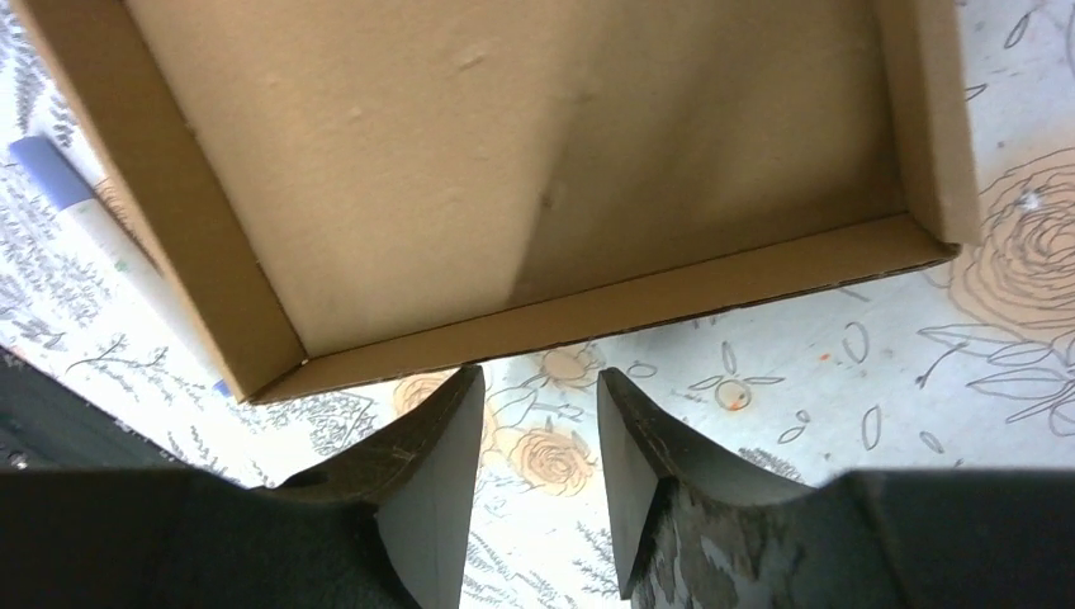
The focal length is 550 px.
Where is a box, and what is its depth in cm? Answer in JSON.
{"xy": [445, 183], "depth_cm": 15.7}
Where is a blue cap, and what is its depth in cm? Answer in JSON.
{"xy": [34, 152], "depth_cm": 21.5}
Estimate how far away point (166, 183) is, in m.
0.167
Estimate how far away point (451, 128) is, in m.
0.150
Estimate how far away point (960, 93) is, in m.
0.101
